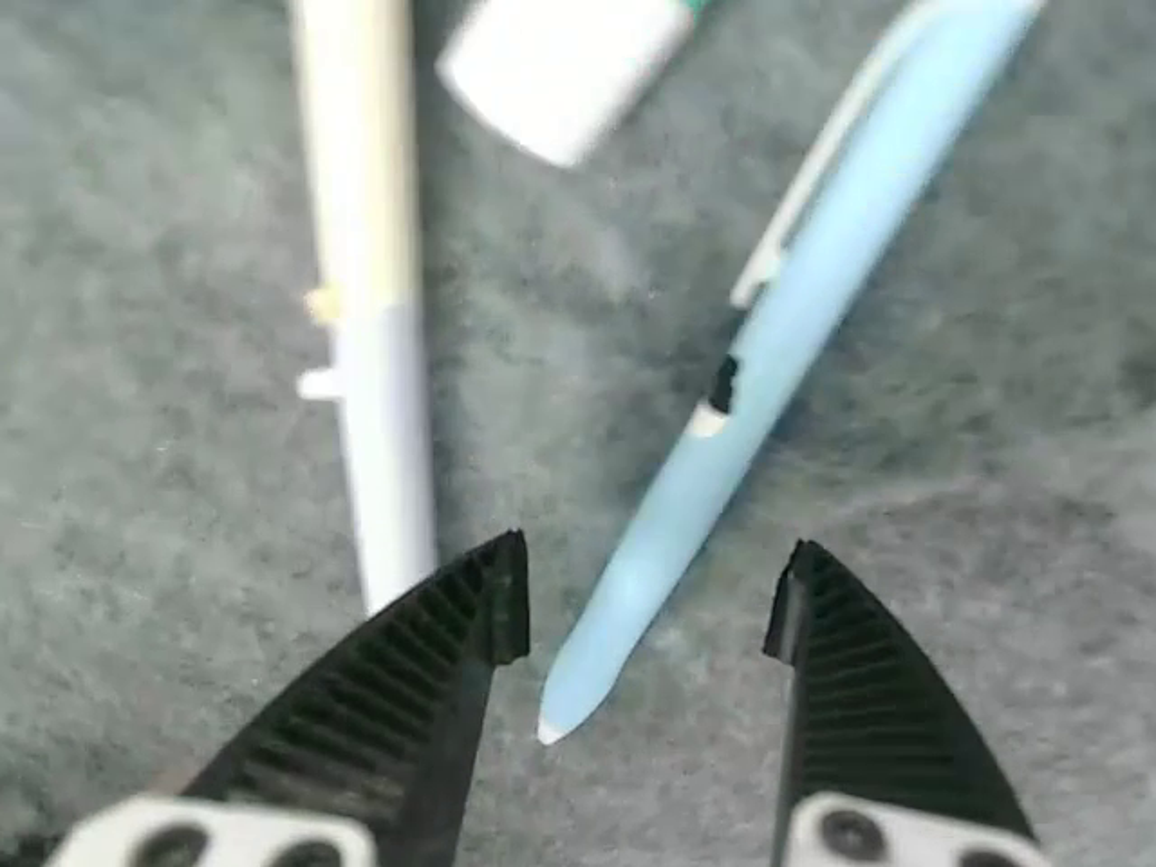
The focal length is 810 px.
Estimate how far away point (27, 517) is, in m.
0.14
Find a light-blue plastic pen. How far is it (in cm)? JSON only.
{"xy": [795, 307], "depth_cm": 11.1}
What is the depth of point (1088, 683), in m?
0.15
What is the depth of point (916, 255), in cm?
11.2
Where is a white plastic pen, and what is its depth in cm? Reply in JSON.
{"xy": [363, 271], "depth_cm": 11.0}
